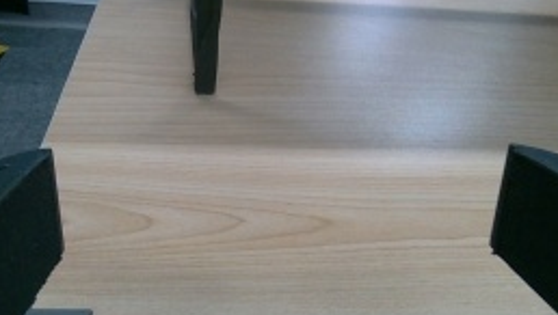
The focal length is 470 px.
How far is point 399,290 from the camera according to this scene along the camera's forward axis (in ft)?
0.598

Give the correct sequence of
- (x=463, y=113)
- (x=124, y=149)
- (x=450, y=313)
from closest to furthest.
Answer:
(x=450, y=313)
(x=124, y=149)
(x=463, y=113)

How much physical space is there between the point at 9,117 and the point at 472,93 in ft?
3.889

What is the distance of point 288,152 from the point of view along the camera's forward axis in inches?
9.34

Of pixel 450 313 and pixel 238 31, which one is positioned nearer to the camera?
pixel 450 313

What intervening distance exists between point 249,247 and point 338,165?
0.233ft

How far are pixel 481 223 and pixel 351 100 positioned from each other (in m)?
0.103

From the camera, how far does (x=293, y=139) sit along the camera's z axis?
0.246 metres

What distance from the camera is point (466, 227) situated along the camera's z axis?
0.706 feet

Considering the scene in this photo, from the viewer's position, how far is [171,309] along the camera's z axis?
6.27 inches

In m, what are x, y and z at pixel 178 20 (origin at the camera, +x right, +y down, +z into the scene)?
(-0.075, -0.103, 0.341)

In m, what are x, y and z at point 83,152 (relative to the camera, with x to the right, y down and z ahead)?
(-0.092, -0.002, 0.213)

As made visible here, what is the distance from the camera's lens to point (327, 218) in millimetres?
205

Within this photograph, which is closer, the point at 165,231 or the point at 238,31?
the point at 165,231

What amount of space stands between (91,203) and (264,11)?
240mm

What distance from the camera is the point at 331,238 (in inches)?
7.75

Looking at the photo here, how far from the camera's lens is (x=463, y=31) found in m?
0.400

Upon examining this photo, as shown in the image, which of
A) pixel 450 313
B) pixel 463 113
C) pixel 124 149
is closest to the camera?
pixel 450 313

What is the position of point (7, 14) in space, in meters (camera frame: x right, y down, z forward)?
(-0.994, -0.527, 1.598)

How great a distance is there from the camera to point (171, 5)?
14.19 inches

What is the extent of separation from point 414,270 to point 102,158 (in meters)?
0.142

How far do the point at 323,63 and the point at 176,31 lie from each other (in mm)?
106

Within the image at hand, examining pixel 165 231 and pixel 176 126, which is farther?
pixel 176 126
